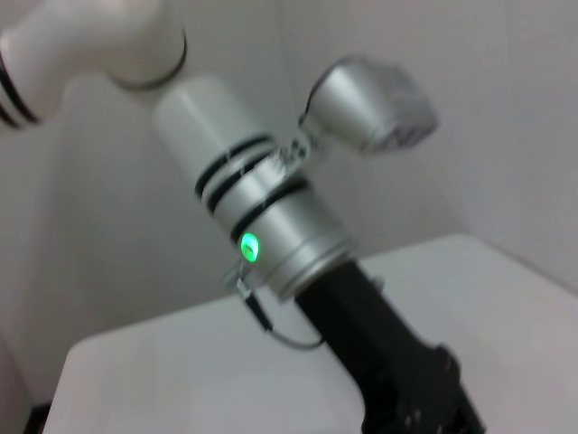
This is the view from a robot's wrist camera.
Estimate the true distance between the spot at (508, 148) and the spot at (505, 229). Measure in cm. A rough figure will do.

About 11 cm.

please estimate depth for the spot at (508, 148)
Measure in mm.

It's roughly 636 mm from the lens.

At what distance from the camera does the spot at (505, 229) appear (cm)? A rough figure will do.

Looks like 69 cm.

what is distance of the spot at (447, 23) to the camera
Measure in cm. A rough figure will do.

About 68 cm from the camera.

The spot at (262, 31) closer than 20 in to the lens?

No.

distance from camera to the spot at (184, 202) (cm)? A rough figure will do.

Around 103 cm.

